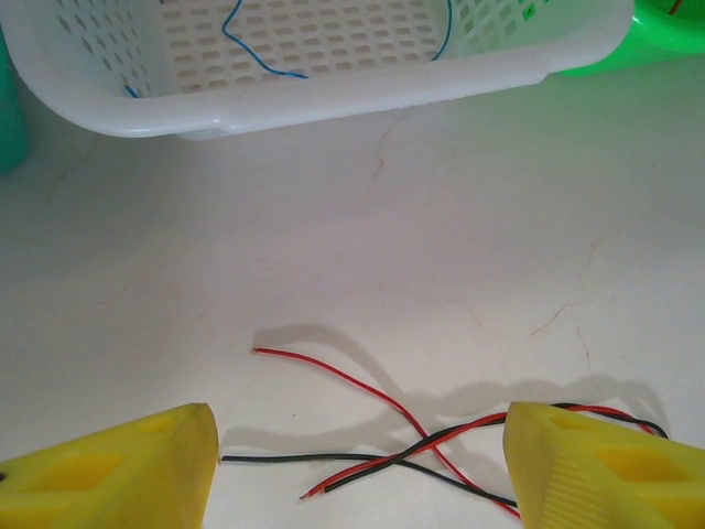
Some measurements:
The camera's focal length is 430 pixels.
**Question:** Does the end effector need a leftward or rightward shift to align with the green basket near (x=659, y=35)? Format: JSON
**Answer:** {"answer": "right"}

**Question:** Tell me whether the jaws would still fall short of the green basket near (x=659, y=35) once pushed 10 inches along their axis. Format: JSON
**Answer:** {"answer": false}

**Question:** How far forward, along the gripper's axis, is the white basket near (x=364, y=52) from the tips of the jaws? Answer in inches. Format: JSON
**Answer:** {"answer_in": 9.8}

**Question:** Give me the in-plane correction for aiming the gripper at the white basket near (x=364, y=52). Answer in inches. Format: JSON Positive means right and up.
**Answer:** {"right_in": 0.1, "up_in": 2.9}

